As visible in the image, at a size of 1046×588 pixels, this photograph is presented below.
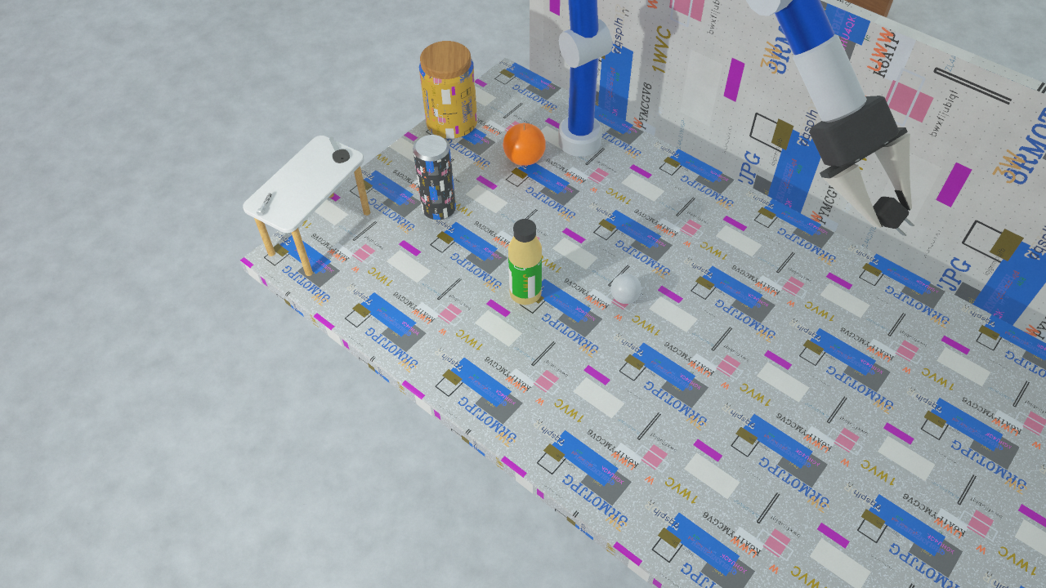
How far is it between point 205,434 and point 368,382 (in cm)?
37.3

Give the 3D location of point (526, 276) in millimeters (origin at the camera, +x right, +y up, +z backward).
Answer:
(5, 24, -1191)

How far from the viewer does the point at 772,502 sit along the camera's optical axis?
3.485ft

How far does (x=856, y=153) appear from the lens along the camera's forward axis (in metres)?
0.857

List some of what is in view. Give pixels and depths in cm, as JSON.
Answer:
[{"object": "can", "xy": [435, 176], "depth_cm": 126.2}, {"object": "ball", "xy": [626, 288], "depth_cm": 121.2}]

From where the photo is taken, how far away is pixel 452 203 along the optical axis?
1327 mm

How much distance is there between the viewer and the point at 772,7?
825mm

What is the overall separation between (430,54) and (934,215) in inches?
31.39

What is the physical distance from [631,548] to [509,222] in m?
0.534

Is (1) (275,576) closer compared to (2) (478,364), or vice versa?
(2) (478,364)

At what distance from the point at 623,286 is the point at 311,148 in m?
0.496

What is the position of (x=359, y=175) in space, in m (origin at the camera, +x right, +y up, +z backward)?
(-0.240, 0.174, -1.280)

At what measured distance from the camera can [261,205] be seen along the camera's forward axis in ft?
3.970

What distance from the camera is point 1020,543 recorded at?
40.51 inches

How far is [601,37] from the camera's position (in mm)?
1261

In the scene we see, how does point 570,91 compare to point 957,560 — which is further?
point 570,91

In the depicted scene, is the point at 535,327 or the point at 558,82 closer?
the point at 535,327

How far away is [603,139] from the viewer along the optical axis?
1.446 m
